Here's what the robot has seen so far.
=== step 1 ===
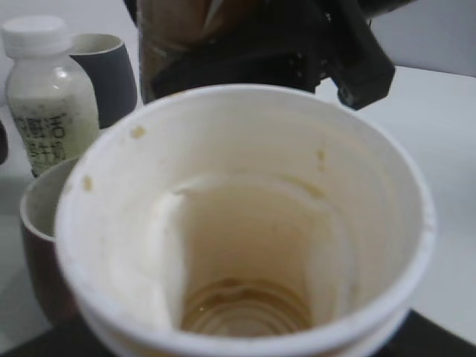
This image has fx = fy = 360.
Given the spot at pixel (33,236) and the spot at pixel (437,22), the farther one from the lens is the spot at pixel (437,22).
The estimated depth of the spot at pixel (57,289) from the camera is 17.9 centimeters.
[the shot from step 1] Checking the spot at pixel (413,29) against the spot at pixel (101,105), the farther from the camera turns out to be the spot at pixel (413,29).
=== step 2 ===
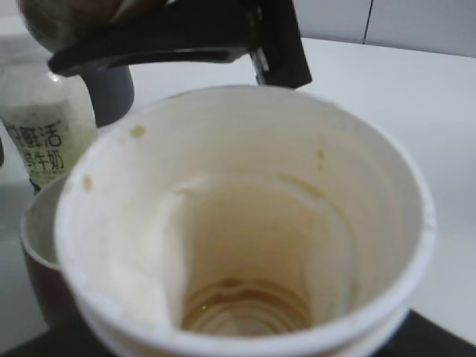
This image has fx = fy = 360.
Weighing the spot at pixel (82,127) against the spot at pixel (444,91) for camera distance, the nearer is the spot at pixel (82,127).
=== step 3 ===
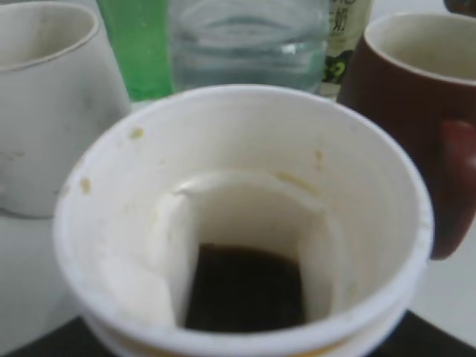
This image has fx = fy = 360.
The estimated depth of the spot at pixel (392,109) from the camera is 16.1 centimeters.
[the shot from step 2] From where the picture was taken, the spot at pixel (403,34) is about 56.6 centimeters away.
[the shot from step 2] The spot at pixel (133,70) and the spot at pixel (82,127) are 25.8 centimeters apart.
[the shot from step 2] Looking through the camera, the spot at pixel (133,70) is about 48.9 centimeters away.
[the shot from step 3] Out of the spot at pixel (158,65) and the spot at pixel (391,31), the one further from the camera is the spot at pixel (158,65).
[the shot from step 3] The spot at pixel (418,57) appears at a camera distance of 20.9 centimeters.
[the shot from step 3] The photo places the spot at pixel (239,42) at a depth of 11.8 centimeters.
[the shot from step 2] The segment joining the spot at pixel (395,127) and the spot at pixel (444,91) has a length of 11.7 centimeters.
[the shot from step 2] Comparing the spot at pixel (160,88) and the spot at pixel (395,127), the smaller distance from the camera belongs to the spot at pixel (395,127).
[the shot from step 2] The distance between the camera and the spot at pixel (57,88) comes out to 23.4 centimeters.
